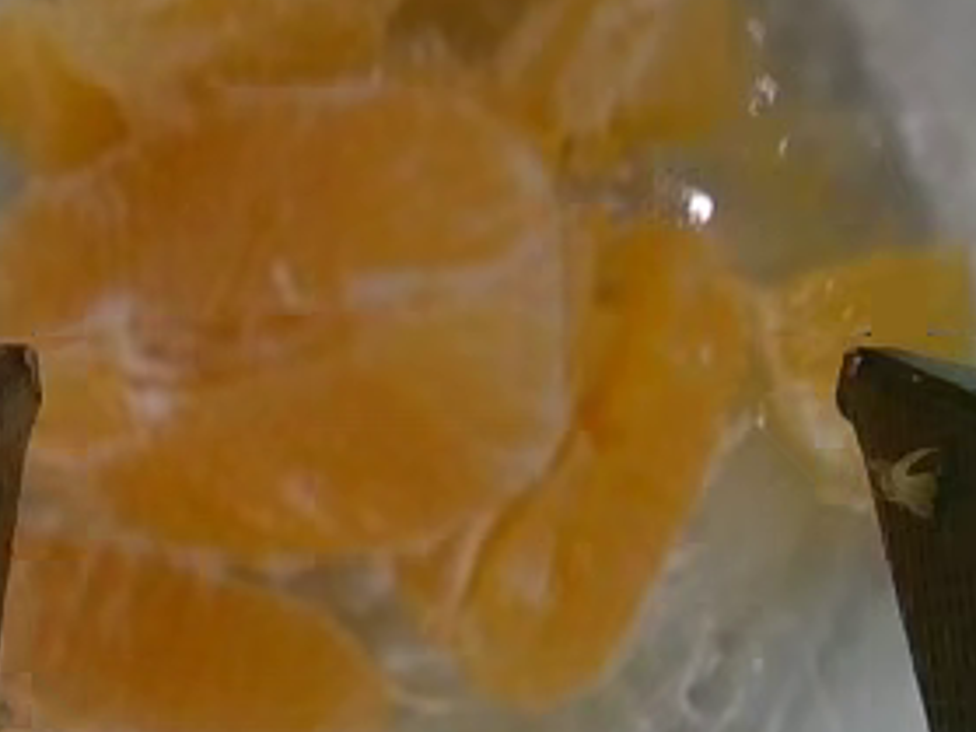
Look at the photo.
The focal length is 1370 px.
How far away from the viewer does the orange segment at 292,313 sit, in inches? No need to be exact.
5 inches

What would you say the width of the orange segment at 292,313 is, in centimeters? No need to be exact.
5 centimeters

